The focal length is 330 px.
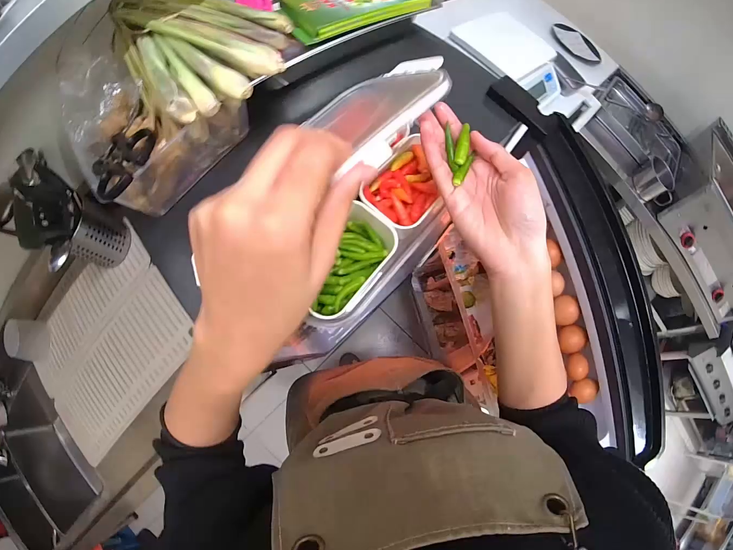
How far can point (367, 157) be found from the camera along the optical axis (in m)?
0.174

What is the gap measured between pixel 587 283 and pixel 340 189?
0.379 m

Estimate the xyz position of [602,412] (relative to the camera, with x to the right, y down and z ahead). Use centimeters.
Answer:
(35.0, 20.3, 36.8)

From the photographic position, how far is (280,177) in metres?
0.131

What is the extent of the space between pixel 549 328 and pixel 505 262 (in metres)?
0.089

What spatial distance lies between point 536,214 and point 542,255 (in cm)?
3.3

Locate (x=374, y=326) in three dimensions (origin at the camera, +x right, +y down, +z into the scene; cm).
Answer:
(3.5, 22.7, 146.2)

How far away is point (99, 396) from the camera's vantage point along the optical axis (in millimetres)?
526

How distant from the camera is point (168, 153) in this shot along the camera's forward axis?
0.279m

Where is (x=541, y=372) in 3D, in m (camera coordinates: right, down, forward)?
(0.175, 0.097, 0.289)

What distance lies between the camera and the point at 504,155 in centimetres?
23.7

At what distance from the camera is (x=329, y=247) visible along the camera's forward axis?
16.8cm

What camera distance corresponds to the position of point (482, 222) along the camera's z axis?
0.250 meters

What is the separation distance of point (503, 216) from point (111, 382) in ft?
2.554

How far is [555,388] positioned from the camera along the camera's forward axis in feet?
0.978

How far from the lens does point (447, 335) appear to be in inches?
37.93

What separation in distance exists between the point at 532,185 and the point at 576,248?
220 mm
